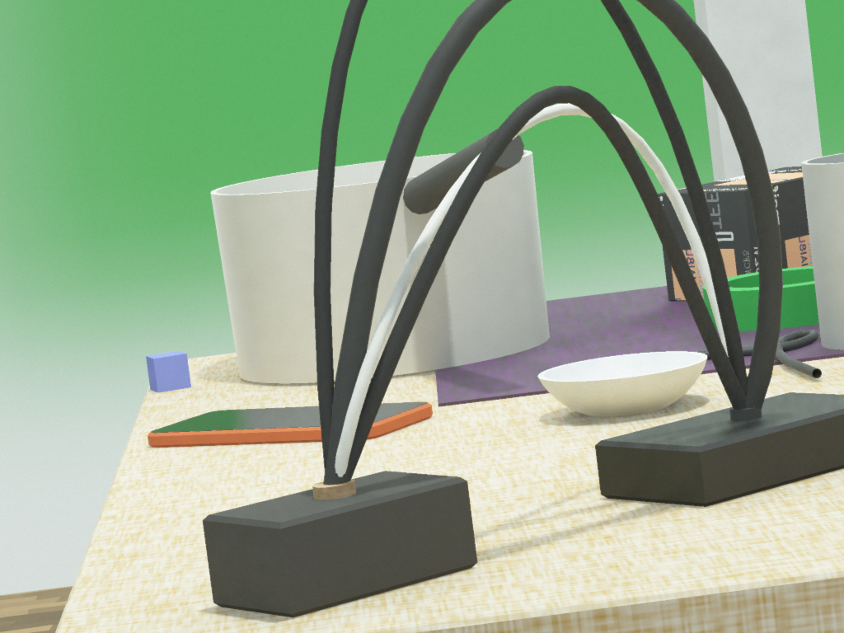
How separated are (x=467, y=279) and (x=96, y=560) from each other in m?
0.534

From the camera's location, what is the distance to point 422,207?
6.002 feet

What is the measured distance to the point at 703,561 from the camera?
47.56 inches

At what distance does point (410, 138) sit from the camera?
1.245 m

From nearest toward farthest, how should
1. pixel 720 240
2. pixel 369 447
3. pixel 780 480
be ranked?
pixel 780 480
pixel 369 447
pixel 720 240

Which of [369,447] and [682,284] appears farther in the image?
[369,447]

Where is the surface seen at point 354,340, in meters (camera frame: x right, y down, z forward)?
(-0.026, 0.010, 1.237)

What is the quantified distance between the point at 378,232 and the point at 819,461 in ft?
0.800

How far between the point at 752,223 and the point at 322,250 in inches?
31.43

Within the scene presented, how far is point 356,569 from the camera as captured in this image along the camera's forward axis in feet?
3.986

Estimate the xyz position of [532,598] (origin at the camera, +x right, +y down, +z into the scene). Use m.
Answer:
(0.041, 0.106, 1.179)

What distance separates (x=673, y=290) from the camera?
2056 millimetres

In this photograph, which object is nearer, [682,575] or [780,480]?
[682,575]

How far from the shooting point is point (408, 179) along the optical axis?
6.058 ft

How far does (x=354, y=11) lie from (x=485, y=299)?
2.055ft

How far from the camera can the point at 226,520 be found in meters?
1.222

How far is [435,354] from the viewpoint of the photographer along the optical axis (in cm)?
186.1

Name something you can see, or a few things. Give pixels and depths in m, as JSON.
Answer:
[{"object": "phone", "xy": [275, 425], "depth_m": 1.666}, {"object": "pot", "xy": [462, 299], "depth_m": 1.865}]
